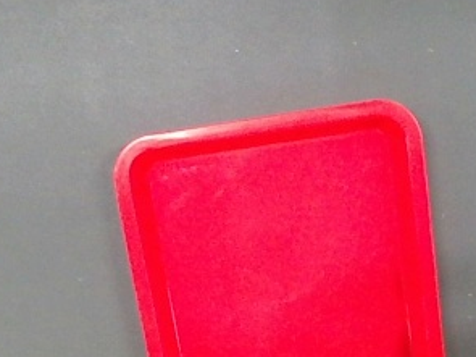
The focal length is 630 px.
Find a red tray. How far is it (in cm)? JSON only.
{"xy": [281, 231], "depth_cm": 57.4}
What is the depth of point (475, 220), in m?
0.571
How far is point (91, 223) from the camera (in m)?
0.575
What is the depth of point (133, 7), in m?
0.539
